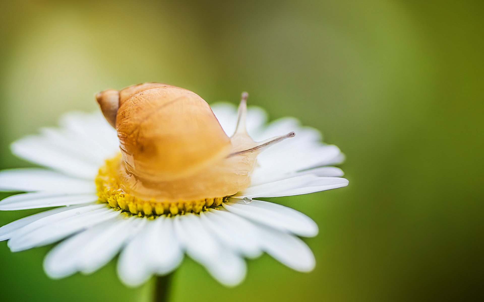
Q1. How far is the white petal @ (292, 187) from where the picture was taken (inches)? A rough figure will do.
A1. Somewhere near 2 in.

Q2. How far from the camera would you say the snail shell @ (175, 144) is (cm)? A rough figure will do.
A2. Maybe 4 cm.

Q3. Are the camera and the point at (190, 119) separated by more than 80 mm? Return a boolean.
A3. False

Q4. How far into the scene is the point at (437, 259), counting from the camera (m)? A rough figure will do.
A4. Close to 0.06 m.

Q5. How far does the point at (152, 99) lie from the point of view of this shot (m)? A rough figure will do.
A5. Roughly 0.04 m.

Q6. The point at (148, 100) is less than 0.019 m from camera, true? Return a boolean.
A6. False

